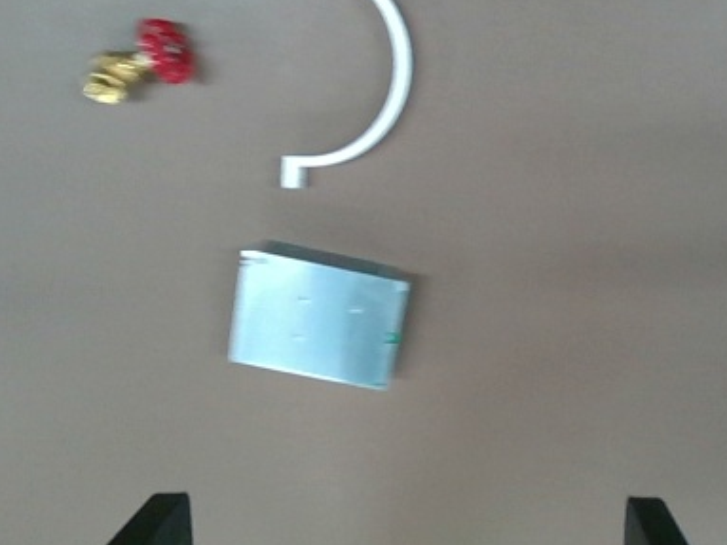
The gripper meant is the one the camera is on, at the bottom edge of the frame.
lens-to-silver box at <316, 316> distance (millimeters): 595
the silver box at <316, 316> lateral offset from the jaws (millimeters): left by 102
